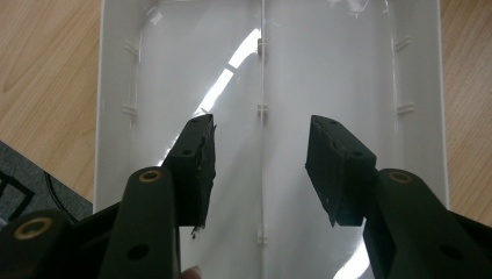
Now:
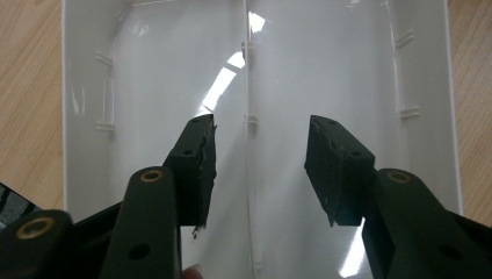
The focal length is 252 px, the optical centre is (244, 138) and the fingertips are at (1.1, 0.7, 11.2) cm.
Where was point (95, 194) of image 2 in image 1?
[118, 173]
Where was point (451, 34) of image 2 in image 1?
[444, 41]
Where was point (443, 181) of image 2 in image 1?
[433, 174]
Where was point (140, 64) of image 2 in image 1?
[163, 55]
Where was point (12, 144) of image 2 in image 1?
[40, 124]
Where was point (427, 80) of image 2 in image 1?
[422, 81]
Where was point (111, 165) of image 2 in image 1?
[132, 148]
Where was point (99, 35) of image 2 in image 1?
[128, 27]
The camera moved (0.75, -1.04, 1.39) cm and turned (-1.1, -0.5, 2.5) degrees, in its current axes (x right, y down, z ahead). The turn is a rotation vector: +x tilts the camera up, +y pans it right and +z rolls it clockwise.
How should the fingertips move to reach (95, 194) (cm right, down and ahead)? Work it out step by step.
In image 1: (118, 173)
Lens distortion: small
Corrected for the turn = (118, 173) rotated by (1.1, 0.5, -2.5) degrees = (123, 173)
Parallax in x = 123 - 95 = 28 px
Pixels from centre = 123 - 244 = -121 px
Depth = (focal length * move right - pixels from centre * move ahead) / parallax = (252 * 0.75 - (-121) * 1.39) / 28 = (189 - (-168.19)) / 28 = 357.19 / 28 = 12.8 cm
Right of the camera = (x - centre x) * depth / focal length = (95 - 244) * 12.8 / 252 = -7.6 cm
Down from the camera = (y - centre y) * depth / focal length = (194 - 138) * 12.8 / 252 = 2.8 cm
From the fingertips = (right, down, depth) - fingertips = (-7.6, 2.8, 12.8) - (1.1, 0.7, 11.2) = (-8.7, 2.1, 1.6) cm
Between the fingers? no
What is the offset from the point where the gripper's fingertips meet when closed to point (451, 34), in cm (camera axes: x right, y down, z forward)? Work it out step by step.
In image 1: (444, 41)
Lens distortion: small
Corrected for the turn = (444, 41) rotated by (1.1, 0.5, -2.5) degrees = (445, 26)
Parallax in y = 26 - 34 = -8 px, too small to triangulate
Estimated depth ~ 13.4 cm
Right of the camera = (x - centre x) * depth / focal length = (451 - 244) * 13.4 / 252 = 11.0 cm
Down from the camera = (y - centre y) * depth / focal length = (34 - 138) * 13.4 / 252 = -5.5 cm
From the fingertips = (right, down, depth) - fingertips = (11.0, -5.5, 13.4) - (1.1, 0.7, 11.2) = (9.9, -6.2, 2.2) cm
Between the fingers? no
